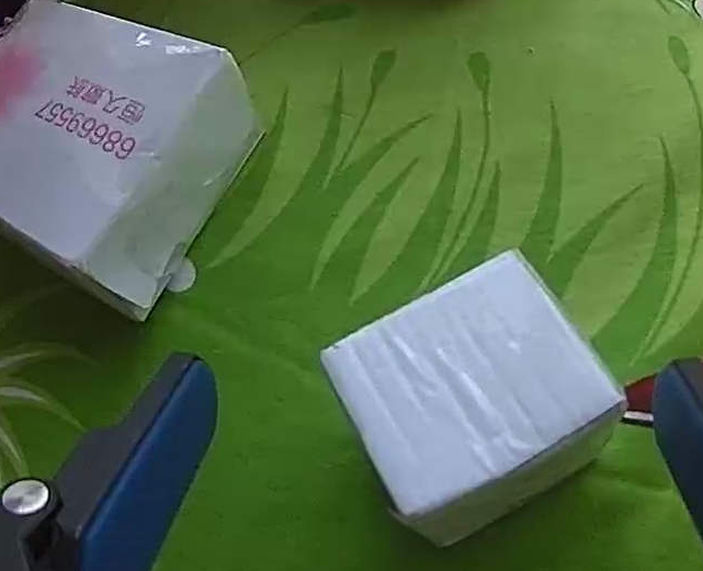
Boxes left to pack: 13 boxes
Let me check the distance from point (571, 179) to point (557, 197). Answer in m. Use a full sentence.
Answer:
Between point (571, 179) and point (557, 197), the distance is 0.007 m.
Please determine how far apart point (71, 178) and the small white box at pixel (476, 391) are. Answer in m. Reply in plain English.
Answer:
Straight-line distance, point (71, 178) to the small white box at pixel (476, 391): 0.106 m.
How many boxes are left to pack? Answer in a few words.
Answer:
13 boxes
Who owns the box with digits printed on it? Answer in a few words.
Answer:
Can't tell from the photo.
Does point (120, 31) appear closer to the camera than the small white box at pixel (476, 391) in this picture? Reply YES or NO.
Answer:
NO
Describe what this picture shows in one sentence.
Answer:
Two white boxes sit on a green cloth with a grass-like pattern, with a gripper's blue fingers at the lower edges.
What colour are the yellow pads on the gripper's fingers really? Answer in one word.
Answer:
Blue
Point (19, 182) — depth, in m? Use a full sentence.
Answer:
Along the camera's viewing axis, point (19, 182) is 0.153 m out.
